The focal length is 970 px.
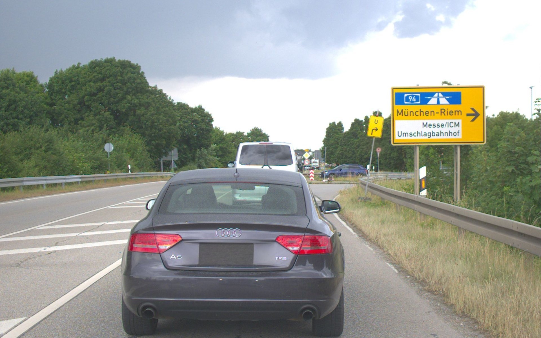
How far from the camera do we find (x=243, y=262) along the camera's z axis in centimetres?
695

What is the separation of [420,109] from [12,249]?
495 inches

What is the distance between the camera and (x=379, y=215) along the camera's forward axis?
22.5m

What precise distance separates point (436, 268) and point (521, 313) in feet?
11.5

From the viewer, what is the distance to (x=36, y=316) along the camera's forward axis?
9.17m

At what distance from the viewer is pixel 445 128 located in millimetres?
24673

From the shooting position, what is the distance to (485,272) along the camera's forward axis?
430 inches

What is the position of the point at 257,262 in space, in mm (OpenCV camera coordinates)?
(-82, 697, 6958)

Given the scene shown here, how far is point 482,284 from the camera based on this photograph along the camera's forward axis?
33.4 feet

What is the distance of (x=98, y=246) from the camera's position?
633 inches

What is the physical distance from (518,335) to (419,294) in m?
3.10

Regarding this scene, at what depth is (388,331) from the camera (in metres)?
8.45

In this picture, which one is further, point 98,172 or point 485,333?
point 98,172

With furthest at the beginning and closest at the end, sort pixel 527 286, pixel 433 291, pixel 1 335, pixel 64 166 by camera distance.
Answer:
1. pixel 64 166
2. pixel 433 291
3. pixel 527 286
4. pixel 1 335

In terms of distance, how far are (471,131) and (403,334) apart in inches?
668

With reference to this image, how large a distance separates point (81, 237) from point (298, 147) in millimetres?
9506

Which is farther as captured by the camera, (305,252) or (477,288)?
(477,288)

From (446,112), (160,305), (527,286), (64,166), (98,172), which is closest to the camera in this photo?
(160,305)

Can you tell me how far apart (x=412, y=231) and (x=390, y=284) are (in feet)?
17.8

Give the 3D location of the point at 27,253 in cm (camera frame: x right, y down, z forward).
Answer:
(-371, 135, 1486)

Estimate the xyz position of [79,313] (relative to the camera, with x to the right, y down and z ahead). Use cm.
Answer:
(-181, 142, 928)

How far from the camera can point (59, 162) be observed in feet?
162

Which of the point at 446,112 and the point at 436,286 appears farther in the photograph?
the point at 446,112
